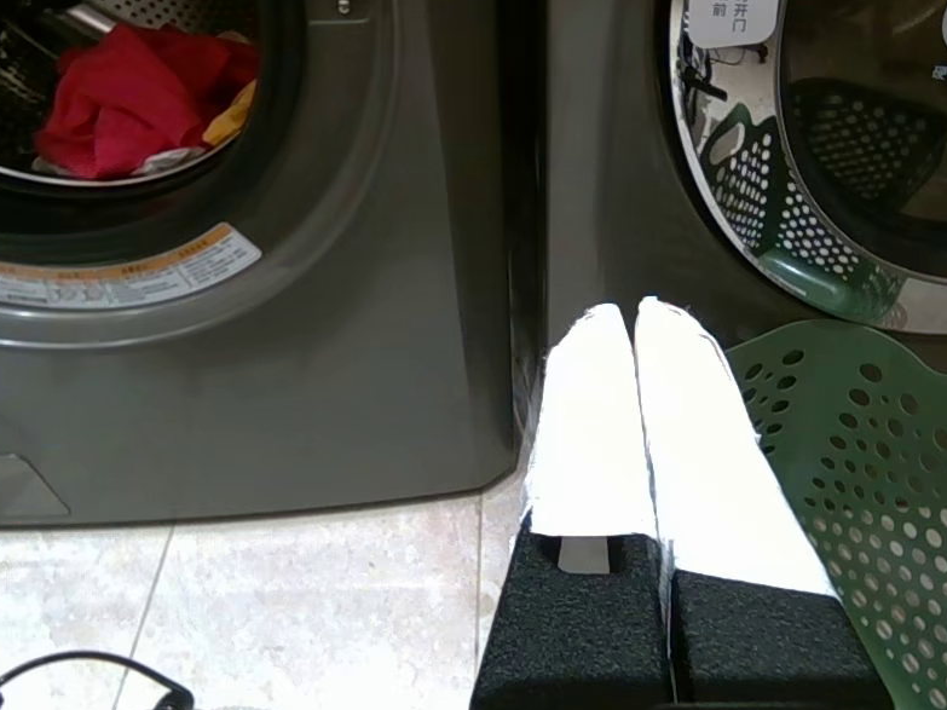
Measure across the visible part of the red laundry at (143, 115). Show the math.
Actual size ≈ 12.0 cm
Edge pixels: (133, 170), (161, 30)
Size in pixels = √((161 − 133)² + (170 − 30)²) = 143 px
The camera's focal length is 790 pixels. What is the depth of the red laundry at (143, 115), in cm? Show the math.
Depth = focal length × actual size / size in pixels = 790 × 12.0 / 143 = 66.3 cm
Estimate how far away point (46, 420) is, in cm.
68.1
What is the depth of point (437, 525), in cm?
82.8
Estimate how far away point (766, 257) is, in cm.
57.2
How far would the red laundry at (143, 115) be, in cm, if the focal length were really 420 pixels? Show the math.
Depth = focal length × actual size / size in pixels = 420 × 12.0 / 143 = 35.2 cm
